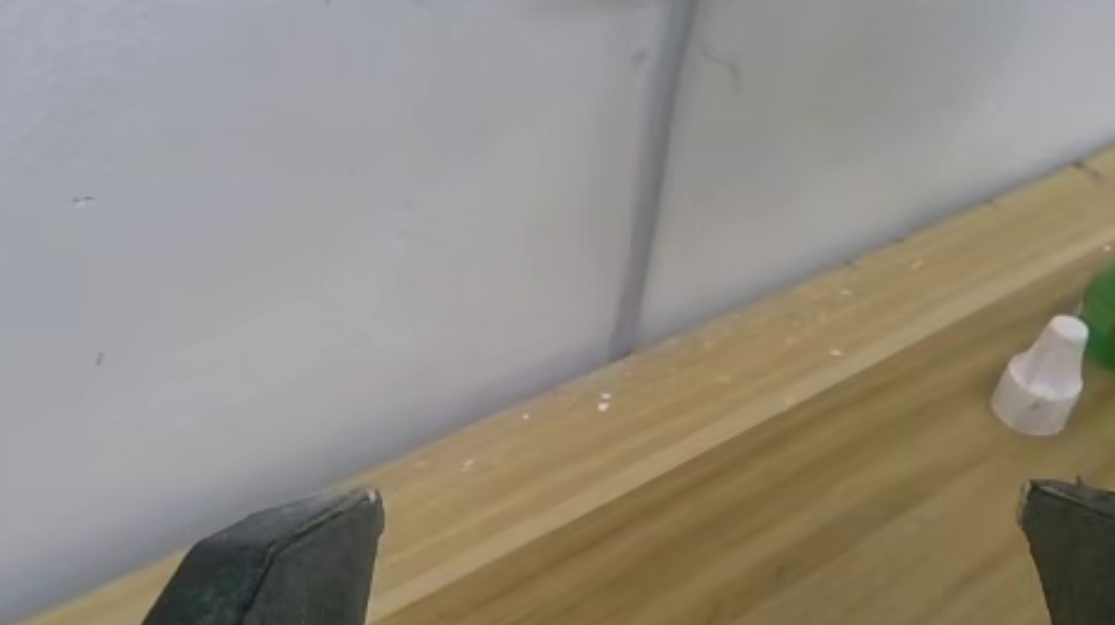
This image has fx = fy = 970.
how long is the thing, the small white cap at (x=1038, y=387)
I need it in cm.
Answer: 4.4 cm.
How wide do my fingers need to spread to hold the small white cap at (x=1038, y=387), in cm?
Answer: 2.5 cm.
Can you tell how far the small white cap at (x=1038, y=387) is from the camera, in cm?
Answer: 34.0 cm.
